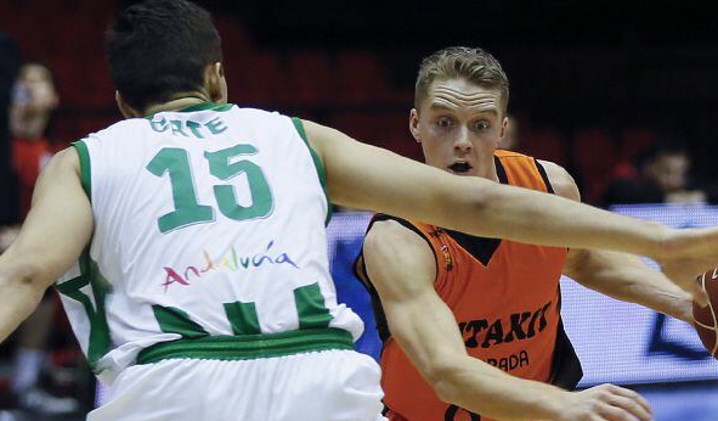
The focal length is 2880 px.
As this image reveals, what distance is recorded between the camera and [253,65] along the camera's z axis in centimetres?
2454

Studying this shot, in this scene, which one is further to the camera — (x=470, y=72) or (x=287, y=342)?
(x=470, y=72)

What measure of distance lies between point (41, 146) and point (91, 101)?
5.18m

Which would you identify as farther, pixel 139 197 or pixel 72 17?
pixel 72 17

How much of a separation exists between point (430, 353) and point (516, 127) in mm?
13966

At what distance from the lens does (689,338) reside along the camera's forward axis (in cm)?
1675

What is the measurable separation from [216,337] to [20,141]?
1158 cm

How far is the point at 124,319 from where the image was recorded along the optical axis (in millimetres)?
5703

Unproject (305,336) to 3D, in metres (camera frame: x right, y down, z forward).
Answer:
(-0.11, 0.25, 5.69)

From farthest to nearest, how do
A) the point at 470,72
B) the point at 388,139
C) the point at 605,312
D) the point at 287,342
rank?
the point at 388,139, the point at 605,312, the point at 470,72, the point at 287,342

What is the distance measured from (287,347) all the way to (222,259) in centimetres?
22

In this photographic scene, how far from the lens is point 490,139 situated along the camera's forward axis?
25.3 ft

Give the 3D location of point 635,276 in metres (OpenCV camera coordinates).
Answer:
(0.74, 0.18, 7.70)

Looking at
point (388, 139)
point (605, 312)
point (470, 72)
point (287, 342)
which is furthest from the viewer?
point (388, 139)

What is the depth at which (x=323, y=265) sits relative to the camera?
5926 millimetres

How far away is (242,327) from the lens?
559 cm

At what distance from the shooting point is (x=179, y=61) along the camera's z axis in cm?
606

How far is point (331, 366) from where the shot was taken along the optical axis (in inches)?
222

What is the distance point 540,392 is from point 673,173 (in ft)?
39.6

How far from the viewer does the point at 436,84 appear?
25.7 ft

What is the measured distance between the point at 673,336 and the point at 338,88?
28.5 feet

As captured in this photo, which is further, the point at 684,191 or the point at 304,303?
the point at 684,191

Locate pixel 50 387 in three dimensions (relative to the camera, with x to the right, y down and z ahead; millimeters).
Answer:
(-1877, 1075, 17516)
